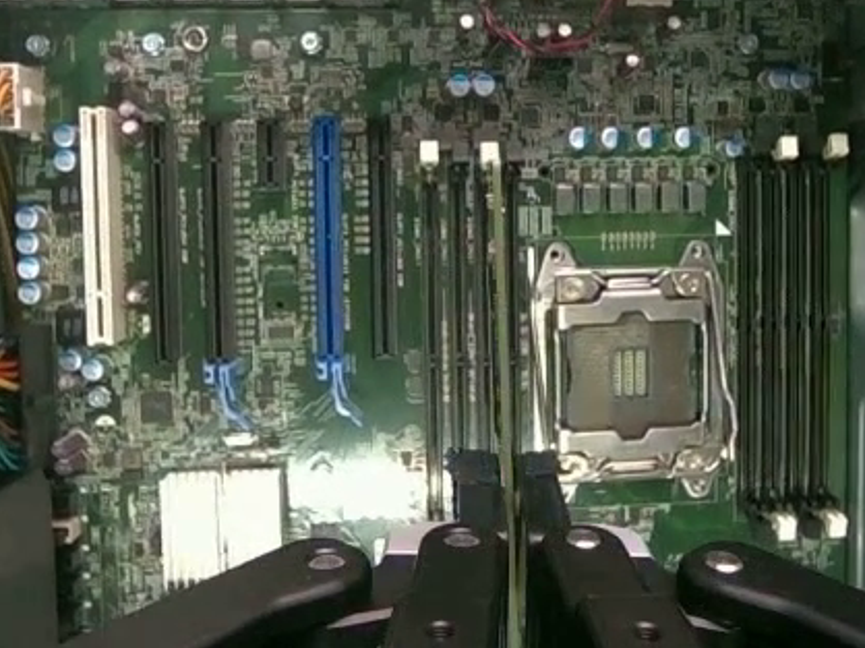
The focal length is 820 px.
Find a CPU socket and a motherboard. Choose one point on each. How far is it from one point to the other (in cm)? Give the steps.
CPU socket: pixel (630, 398), depth ≈ 32.2 cm
Motherboard: pixel (340, 251), depth ≈ 31.1 cm
Difference in the image plane ≈ 12.7 cm
Depth difference = 32.2 - 31.1 = 1.1 cm
Total distance = √(difference in the image plane² + depth difference²) = √(12.7² + 1.1²) = 12.7 cm
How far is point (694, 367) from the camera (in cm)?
32.4
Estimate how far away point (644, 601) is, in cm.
9.0
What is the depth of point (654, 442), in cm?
32.2
